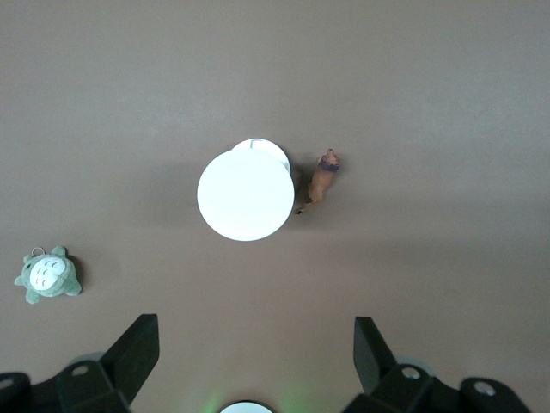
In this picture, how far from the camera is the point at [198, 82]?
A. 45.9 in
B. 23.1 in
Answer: B
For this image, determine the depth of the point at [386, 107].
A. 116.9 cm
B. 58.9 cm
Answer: B
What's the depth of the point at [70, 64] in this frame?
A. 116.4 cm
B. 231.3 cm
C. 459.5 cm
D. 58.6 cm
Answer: D
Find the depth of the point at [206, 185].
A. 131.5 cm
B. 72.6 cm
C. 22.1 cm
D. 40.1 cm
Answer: D
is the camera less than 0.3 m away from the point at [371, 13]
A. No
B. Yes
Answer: A
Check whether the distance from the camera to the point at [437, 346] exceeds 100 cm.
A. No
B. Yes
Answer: A
